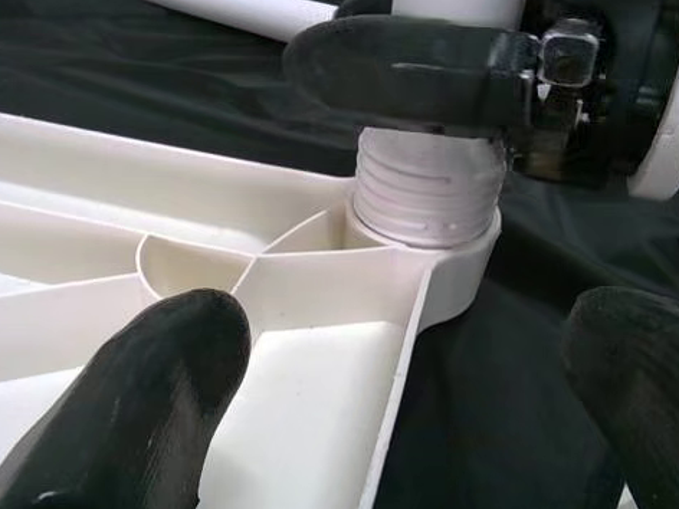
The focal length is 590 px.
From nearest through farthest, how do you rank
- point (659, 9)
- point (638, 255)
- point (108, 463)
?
point (108, 463)
point (659, 9)
point (638, 255)

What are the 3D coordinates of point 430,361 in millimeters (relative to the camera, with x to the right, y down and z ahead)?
(36, 42, 224)

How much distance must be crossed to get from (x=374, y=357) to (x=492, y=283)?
0.088m

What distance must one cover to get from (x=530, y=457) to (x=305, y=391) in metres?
0.080

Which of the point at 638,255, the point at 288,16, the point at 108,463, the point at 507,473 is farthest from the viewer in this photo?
the point at 288,16

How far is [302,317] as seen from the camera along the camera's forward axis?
0.207 meters

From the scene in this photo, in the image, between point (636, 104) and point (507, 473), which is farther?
point (507, 473)

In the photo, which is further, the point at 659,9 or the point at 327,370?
the point at 327,370

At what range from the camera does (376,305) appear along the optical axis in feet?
0.689

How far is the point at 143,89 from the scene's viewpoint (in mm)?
391

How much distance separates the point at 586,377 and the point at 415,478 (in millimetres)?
107

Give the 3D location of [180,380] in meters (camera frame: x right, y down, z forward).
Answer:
(-0.020, 0.016, 0.075)

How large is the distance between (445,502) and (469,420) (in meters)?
0.034

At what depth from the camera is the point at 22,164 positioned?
0.856 ft

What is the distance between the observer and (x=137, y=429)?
0.206 feet

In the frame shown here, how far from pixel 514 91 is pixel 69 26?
0.437 meters

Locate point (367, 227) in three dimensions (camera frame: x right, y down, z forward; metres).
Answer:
(0.010, -0.010, 0.211)

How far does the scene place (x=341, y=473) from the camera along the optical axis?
0.166 m

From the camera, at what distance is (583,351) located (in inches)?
3.67

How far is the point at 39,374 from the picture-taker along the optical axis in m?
0.190

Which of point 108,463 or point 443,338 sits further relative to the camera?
point 443,338

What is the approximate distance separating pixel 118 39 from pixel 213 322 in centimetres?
43.0

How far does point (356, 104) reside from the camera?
0.505ft
